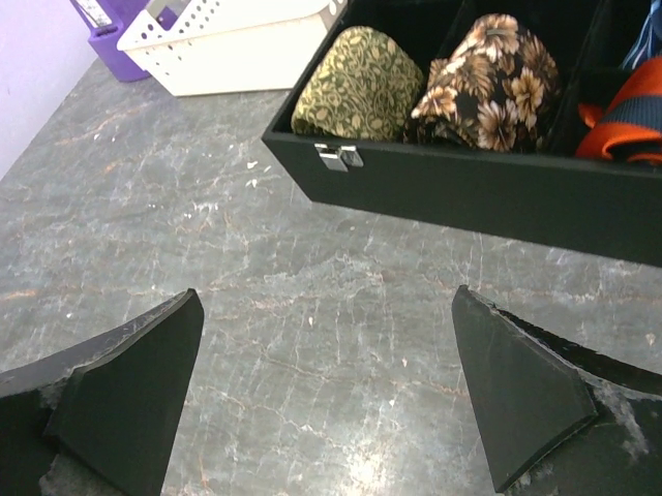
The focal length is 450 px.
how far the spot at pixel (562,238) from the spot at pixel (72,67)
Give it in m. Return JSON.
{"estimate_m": 0.86}
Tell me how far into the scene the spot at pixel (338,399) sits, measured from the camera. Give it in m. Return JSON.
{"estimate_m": 0.27}
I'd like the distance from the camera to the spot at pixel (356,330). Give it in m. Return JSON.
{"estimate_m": 0.28}
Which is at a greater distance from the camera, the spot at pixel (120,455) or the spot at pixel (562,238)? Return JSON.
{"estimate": "spot at pixel (562,238)"}
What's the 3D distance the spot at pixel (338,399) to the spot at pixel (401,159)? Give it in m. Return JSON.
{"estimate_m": 0.14}
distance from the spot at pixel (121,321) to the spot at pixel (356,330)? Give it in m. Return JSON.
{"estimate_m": 0.22}
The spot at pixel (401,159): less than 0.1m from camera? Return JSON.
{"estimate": false}
